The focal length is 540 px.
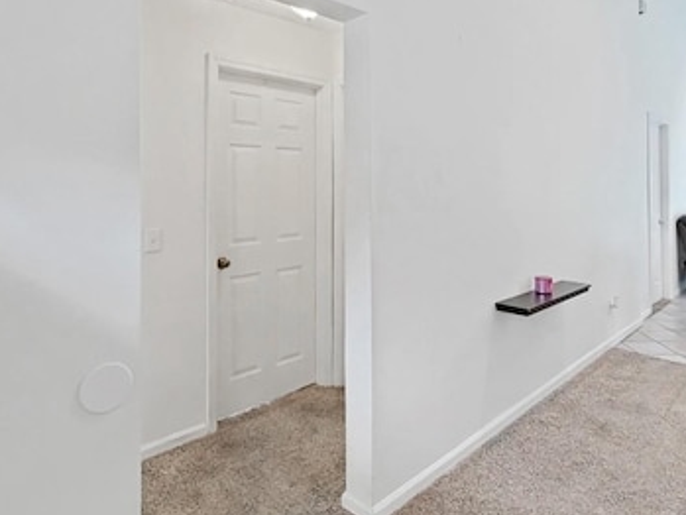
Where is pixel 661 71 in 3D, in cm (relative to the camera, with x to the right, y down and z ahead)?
(333, -194, 519)

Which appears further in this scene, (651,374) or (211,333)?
(651,374)

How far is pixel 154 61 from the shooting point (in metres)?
2.62

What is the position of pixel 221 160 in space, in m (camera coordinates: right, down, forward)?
(-0.69, -0.58, 3.06)

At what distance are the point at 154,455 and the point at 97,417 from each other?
62.1 inches

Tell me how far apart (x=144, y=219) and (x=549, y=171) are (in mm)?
2363

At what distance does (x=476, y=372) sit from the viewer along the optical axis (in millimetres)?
2735

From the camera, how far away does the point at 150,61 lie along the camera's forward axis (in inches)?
102

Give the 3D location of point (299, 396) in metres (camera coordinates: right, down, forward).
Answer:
(-0.26, 0.84, 3.58)

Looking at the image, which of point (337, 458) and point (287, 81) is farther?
point (287, 81)

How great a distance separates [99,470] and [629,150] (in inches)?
177

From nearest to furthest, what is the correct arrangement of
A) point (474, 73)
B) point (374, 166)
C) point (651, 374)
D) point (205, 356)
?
point (374, 166)
point (474, 73)
point (205, 356)
point (651, 374)

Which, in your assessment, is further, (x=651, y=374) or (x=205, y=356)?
(x=651, y=374)

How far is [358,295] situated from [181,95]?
1.47 m

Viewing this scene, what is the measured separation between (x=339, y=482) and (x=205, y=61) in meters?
2.18

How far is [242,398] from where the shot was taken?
3375 mm

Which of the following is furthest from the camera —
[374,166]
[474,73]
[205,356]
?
[205,356]

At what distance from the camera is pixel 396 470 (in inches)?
91.6

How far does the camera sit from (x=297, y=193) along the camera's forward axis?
11.5 ft

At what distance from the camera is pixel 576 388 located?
11.5 feet

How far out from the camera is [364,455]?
2.25 metres

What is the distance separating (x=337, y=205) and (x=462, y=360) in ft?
4.83

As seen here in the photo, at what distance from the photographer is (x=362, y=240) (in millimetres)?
2141
